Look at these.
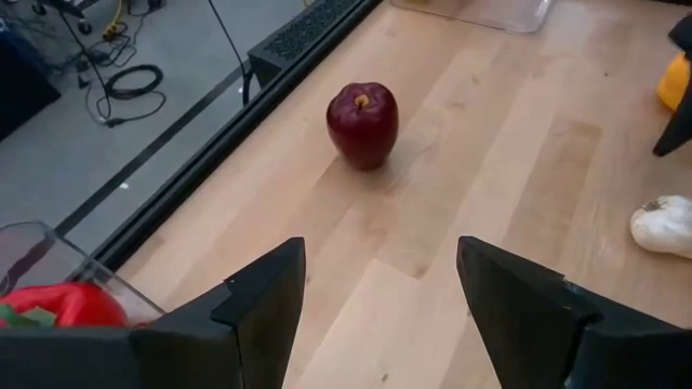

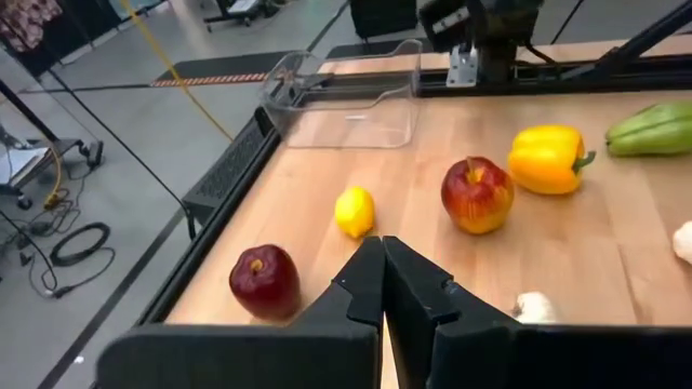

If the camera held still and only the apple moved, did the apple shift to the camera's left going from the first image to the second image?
no
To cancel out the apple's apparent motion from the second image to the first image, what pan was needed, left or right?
left
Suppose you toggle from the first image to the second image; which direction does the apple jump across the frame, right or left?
right
